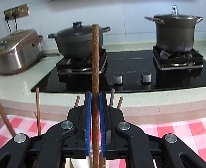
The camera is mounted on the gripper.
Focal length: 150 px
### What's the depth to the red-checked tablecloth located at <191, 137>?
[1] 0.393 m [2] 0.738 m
[1] 0.393 m

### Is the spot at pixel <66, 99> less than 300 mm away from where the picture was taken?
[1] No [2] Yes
[1] No

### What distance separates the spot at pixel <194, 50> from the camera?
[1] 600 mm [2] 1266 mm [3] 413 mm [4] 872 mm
[1] 600 mm

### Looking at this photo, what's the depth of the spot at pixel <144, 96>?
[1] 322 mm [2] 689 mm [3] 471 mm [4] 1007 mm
[3] 471 mm

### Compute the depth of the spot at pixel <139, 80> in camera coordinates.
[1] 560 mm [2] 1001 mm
[1] 560 mm

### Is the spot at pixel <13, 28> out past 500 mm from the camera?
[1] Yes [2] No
[1] Yes

